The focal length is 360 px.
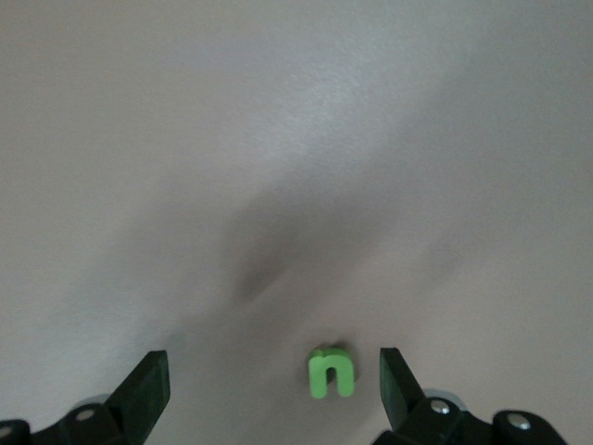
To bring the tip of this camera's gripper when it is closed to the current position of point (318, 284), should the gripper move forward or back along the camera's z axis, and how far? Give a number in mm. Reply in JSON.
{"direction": "forward", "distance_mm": 29}

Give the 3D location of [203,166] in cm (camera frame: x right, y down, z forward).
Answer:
(-4.9, -2.9, 18.4)

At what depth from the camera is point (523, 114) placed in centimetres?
18.4

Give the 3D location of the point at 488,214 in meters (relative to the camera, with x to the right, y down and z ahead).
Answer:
(0.102, -0.005, 0.191)

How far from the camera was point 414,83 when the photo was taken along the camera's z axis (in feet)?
0.594

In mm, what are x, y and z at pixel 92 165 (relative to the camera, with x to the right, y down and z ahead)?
(-106, -30, 182)

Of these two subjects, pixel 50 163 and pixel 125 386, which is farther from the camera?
pixel 50 163

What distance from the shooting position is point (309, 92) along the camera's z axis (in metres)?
0.180

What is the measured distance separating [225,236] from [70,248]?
3.22 inches

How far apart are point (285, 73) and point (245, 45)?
24mm

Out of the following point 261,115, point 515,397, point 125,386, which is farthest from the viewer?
point 515,397

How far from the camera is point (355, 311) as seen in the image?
7.71 inches

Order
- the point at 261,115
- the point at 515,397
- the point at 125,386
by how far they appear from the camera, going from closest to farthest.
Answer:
the point at 125,386
the point at 261,115
the point at 515,397

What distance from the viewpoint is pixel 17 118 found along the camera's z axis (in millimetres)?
178

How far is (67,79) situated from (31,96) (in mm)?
20

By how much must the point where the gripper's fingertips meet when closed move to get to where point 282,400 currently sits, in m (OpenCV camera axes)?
(0.002, 0.040, 0.038)

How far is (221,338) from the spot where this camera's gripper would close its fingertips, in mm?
45

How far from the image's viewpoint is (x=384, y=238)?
19.1 cm

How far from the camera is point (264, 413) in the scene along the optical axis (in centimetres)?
20.2

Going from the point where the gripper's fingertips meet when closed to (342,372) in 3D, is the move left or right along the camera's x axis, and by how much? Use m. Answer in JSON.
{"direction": "right", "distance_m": 0.035}

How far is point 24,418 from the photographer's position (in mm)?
199

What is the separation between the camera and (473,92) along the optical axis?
182 mm

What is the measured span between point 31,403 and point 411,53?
10.93 inches

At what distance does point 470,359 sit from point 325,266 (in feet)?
0.325

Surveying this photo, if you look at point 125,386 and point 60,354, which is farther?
point 60,354

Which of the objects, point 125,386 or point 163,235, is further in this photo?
point 163,235

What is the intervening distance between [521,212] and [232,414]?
0.638 ft
